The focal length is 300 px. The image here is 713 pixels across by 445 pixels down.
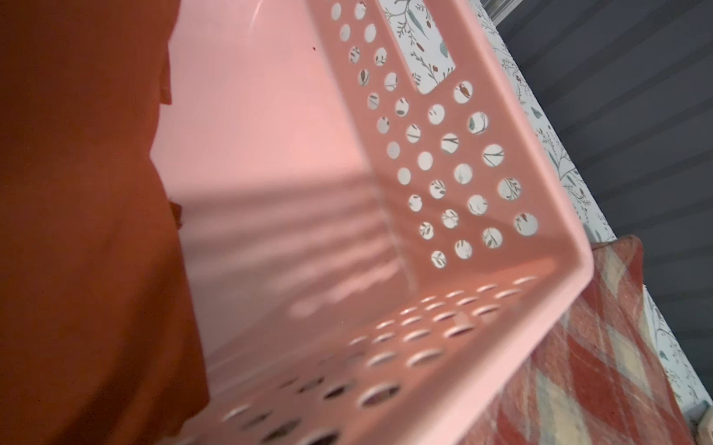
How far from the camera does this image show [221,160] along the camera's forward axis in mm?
129

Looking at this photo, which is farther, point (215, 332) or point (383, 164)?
point (383, 164)

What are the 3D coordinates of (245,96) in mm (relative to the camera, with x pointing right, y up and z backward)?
(-54, 58, -145)

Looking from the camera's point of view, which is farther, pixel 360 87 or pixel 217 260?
pixel 360 87

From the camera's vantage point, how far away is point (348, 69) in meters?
0.173

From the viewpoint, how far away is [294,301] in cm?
12.2

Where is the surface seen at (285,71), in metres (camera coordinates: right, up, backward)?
(-0.039, 0.078, -0.162)

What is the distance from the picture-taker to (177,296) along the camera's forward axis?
0.326ft

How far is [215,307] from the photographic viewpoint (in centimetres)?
10.6

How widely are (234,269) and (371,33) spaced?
13.2 cm

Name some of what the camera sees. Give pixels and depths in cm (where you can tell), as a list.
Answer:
- orange skirt (54, 226)
- basket wall (444, 143): 13.4 cm

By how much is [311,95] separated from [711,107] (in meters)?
0.500

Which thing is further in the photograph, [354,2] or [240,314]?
[354,2]

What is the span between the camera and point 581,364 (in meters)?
0.223

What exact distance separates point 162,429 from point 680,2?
0.597 meters

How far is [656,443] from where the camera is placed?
0.240 metres

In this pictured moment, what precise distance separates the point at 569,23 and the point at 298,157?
49.6 centimetres

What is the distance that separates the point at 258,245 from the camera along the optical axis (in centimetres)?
12.2
